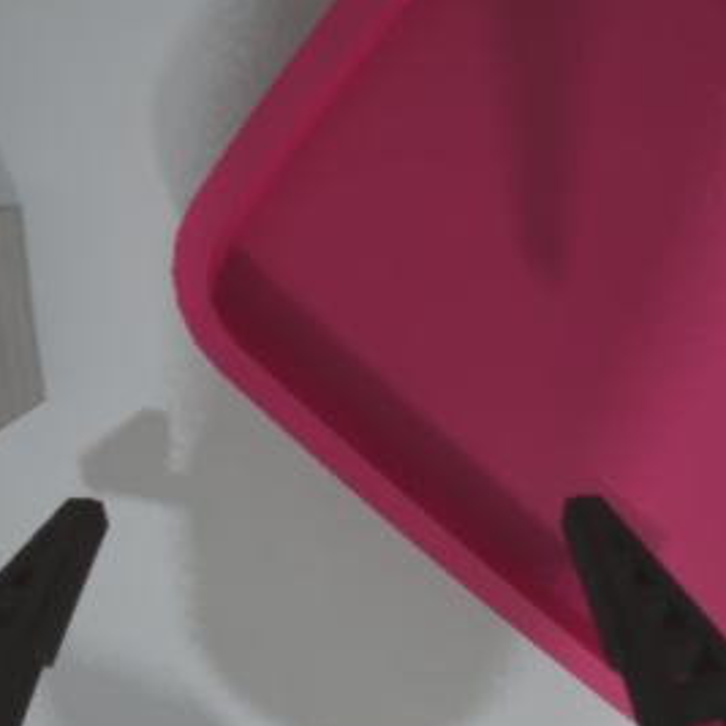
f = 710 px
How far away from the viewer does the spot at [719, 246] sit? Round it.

10 cm

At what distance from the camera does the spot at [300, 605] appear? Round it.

15 cm

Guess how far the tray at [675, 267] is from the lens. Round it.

10 cm

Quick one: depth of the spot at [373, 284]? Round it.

12 cm

